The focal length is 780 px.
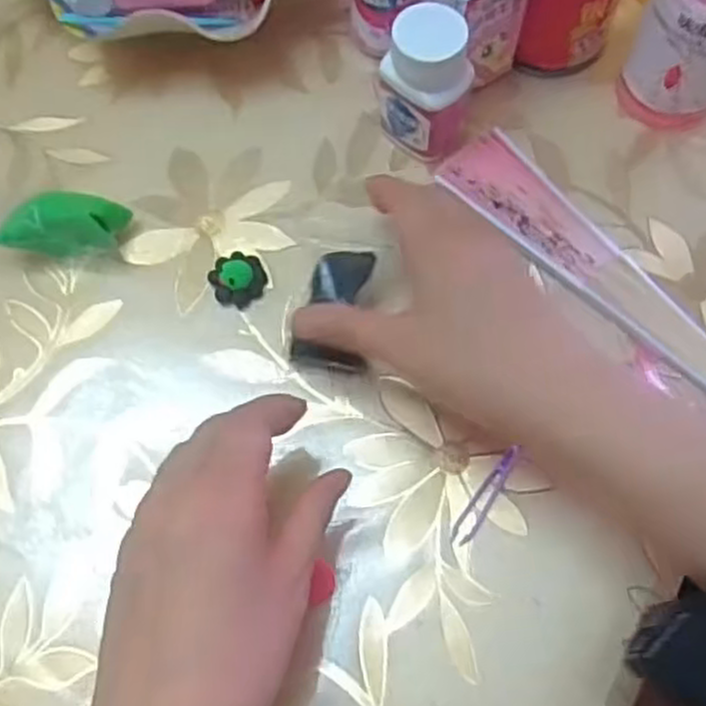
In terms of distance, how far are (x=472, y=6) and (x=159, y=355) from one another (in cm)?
24.9

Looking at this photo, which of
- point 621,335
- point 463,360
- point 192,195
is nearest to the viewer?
point 463,360

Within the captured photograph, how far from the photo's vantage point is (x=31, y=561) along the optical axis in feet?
1.273

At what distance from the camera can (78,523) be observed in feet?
1.287

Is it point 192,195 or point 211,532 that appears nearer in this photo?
point 211,532

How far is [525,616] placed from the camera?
1.224ft

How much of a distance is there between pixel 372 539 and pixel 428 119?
226mm

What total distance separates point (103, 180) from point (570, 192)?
0.910ft

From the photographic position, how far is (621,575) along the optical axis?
0.375 m

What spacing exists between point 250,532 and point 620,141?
1.100ft

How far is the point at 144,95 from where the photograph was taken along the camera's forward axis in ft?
1.614

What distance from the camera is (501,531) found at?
38.6 cm

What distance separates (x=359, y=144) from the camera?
472mm

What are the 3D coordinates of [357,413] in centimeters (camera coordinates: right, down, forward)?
(0.3, 3.2, 40.8)

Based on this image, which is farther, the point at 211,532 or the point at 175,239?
the point at 175,239

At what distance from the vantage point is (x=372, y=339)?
35.7 centimetres

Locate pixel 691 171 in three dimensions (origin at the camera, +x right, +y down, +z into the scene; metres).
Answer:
(0.199, -0.107, 0.461)

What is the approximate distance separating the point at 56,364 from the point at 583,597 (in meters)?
0.299

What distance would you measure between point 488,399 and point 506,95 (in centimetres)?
23.2

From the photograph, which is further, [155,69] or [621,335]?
[155,69]

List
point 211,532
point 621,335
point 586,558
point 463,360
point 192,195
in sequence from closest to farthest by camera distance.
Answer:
point 211,532 → point 463,360 → point 586,558 → point 621,335 → point 192,195

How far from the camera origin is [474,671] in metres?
0.364

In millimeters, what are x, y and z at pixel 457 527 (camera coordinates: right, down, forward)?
(52, 86, 386)
